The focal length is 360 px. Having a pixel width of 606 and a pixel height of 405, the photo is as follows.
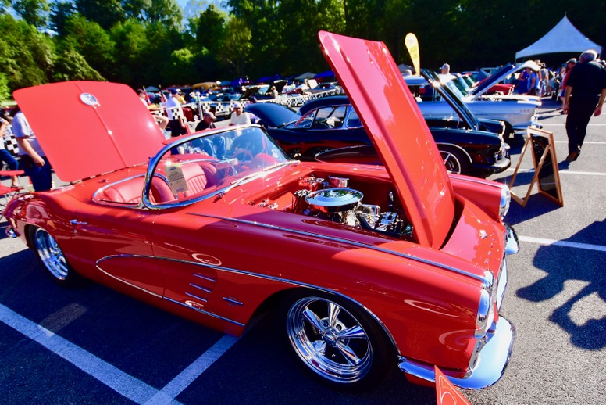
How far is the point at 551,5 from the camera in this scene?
29.4m

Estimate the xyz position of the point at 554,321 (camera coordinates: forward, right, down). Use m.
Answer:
(2.43, 1.74, 0.83)

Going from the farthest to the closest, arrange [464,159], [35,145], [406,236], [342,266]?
[35,145]
[464,159]
[406,236]
[342,266]

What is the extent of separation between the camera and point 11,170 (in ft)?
25.6

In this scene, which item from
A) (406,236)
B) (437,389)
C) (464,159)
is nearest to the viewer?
(437,389)

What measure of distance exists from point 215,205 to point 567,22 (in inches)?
968

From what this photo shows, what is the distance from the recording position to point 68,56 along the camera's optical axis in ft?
138

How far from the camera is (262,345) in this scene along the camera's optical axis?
2.47 m

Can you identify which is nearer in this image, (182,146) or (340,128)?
(182,146)

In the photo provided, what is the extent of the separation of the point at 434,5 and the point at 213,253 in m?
38.4

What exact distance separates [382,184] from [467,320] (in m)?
1.55

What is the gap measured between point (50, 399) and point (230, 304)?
3.96 feet

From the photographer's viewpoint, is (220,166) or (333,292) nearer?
(333,292)

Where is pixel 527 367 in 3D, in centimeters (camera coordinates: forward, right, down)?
(207, 134, 98)

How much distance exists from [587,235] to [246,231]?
11.7 ft

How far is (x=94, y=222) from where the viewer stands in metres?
2.71

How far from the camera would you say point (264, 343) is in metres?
2.49

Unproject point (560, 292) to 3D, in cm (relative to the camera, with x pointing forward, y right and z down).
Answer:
(274, 201, 70)

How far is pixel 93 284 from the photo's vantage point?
345 centimetres

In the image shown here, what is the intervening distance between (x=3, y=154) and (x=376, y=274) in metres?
8.65

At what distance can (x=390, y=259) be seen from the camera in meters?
1.78

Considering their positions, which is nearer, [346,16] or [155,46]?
[346,16]

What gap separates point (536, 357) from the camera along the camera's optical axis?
7.01ft
